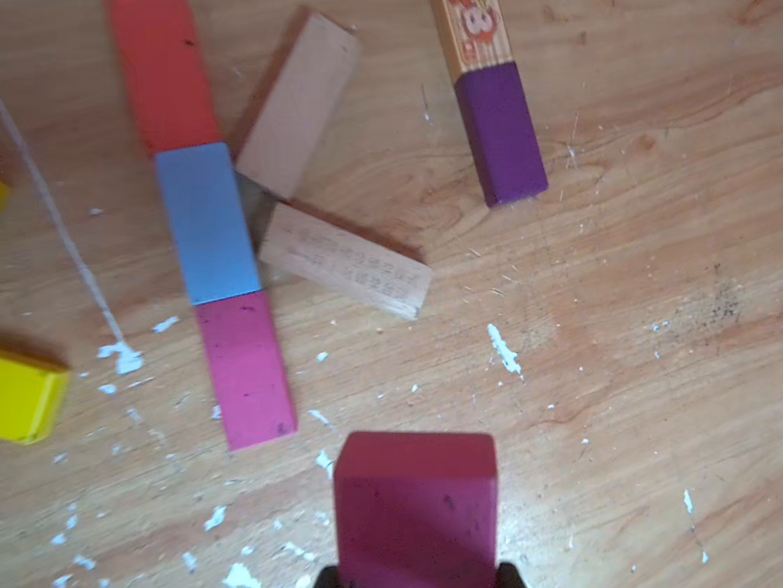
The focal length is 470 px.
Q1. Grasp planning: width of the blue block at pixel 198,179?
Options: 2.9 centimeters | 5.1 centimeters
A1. 2.9 centimeters

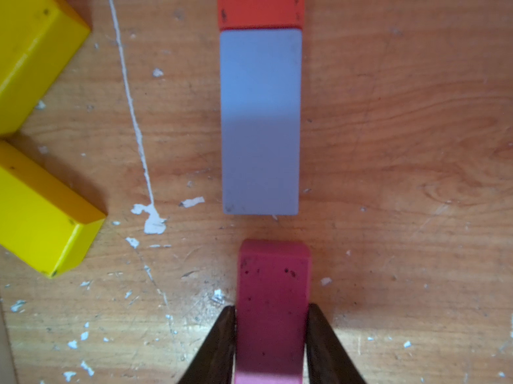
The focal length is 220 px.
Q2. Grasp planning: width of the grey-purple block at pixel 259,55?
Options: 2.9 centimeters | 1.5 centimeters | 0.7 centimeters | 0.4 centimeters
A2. 2.9 centimeters

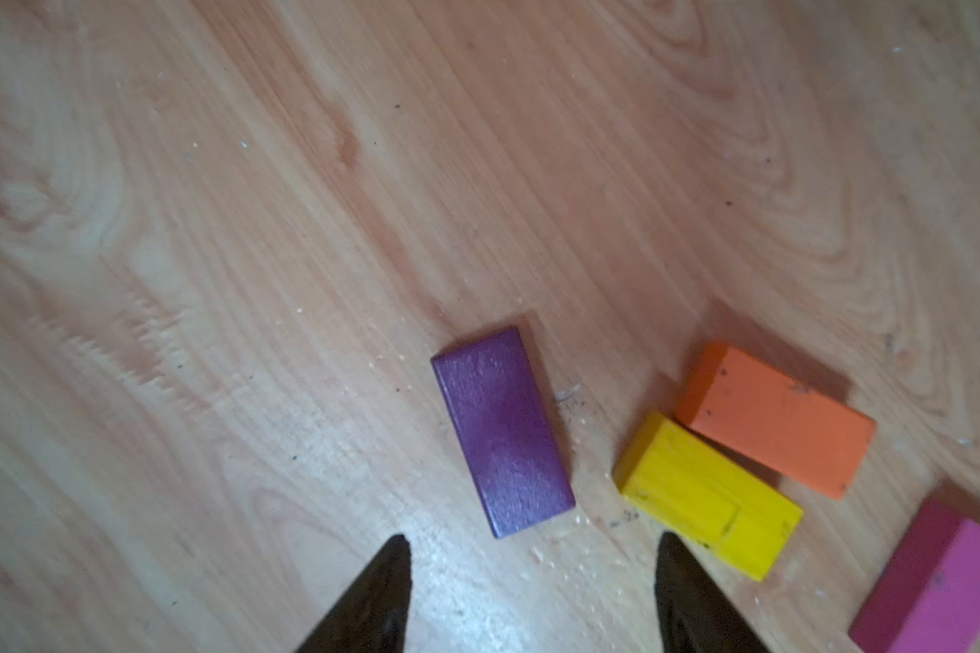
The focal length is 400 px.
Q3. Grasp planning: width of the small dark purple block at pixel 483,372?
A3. 2.8 centimeters

